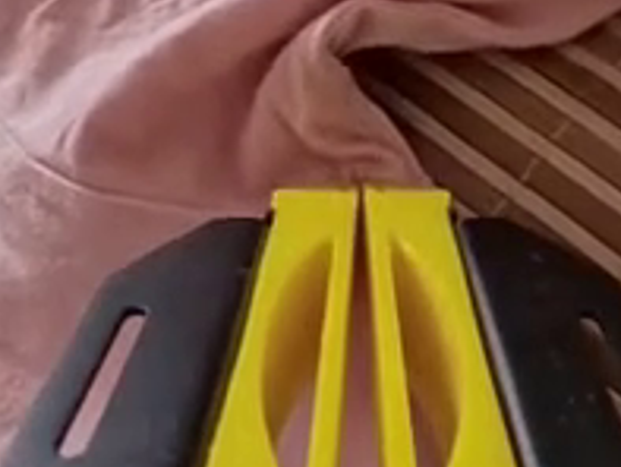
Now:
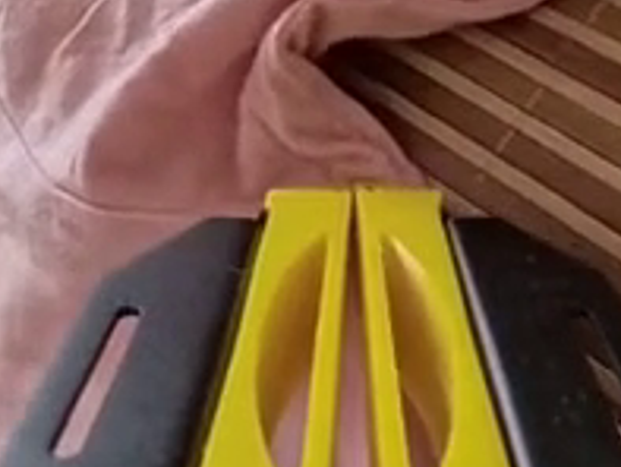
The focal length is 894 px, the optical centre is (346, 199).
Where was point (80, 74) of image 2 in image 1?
[60, 42]
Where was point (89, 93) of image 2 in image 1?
[71, 64]
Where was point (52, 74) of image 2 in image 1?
[26, 38]
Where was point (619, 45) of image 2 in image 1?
out of view
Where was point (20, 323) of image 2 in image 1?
out of view
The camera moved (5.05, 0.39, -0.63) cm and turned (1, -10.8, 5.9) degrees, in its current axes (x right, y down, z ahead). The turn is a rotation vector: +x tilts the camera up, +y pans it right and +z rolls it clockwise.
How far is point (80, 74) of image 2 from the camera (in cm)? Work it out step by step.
Match in image 1: (60, 42)
Lens distortion: too large to triangulate
Depth ~ 31.1 cm
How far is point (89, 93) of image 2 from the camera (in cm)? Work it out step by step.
Match in image 1: (71, 64)
Lens distortion: too large to triangulate
Depth ~ 30.6 cm
